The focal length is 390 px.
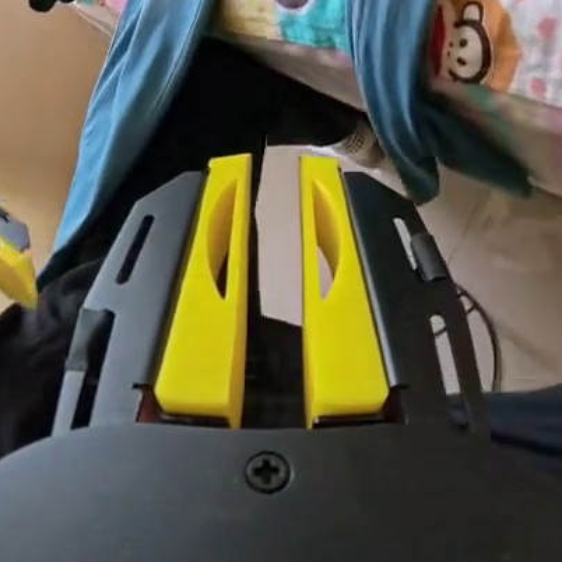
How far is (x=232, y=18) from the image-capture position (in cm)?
30.2

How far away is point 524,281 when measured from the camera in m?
0.668

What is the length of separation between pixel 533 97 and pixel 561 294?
0.616 m

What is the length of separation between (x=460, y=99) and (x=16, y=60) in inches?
65.99

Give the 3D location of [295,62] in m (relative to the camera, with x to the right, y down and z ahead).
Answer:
(0.015, -0.200, 0.319)

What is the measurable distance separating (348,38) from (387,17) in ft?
0.121

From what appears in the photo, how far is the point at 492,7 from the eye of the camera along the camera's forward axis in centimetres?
14.1

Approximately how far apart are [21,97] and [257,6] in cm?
153.6

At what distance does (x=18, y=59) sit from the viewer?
1153 mm

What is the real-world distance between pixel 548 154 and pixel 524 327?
586 millimetres

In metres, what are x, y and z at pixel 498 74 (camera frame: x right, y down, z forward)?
(0.115, -0.098, 0.162)

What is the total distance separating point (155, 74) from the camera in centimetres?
32.8

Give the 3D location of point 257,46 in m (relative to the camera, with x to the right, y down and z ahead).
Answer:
(-0.022, -0.223, 0.326)

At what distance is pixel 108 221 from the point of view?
0.378 m

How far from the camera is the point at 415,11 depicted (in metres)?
0.165

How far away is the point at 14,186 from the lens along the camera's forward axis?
1.310 m

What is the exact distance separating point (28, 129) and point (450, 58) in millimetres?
1755

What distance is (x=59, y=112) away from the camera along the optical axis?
1.394 meters
